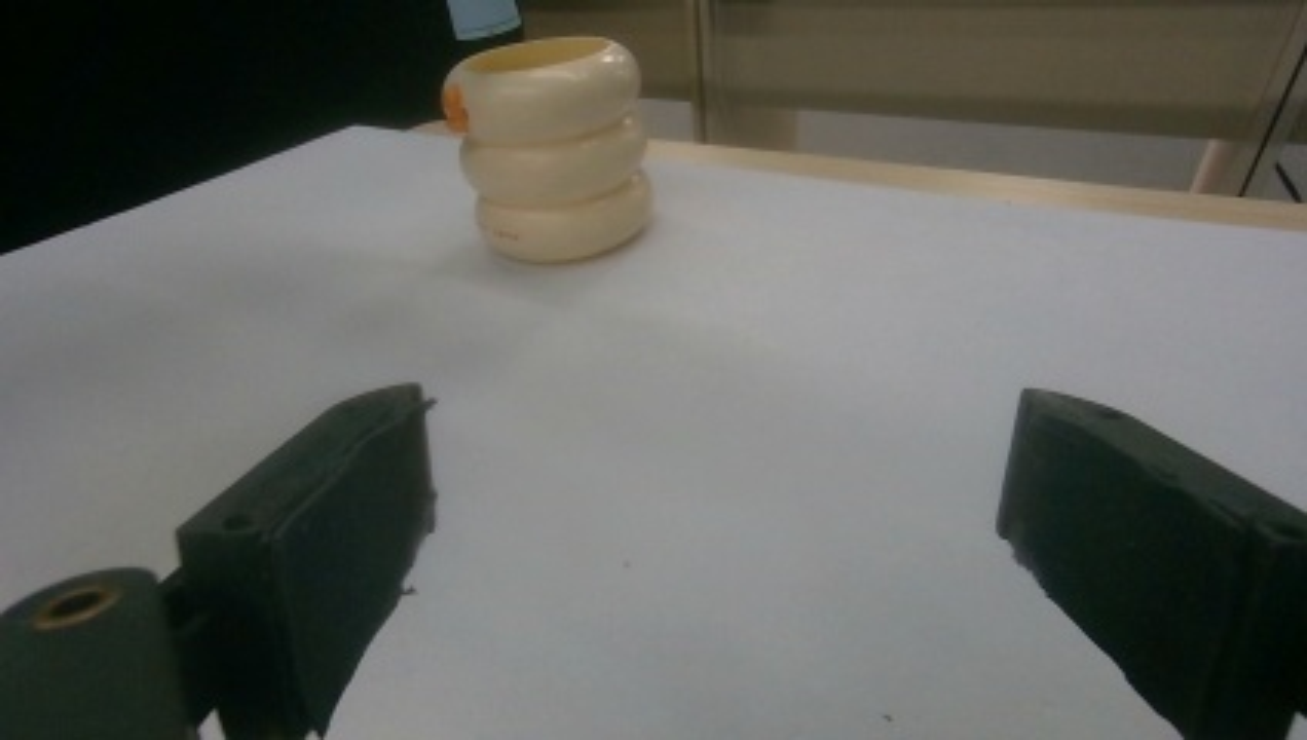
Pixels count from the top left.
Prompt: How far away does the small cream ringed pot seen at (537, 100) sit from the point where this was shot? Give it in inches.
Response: 12.2 inches.

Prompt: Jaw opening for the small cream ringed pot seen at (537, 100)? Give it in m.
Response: 0.093 metres.

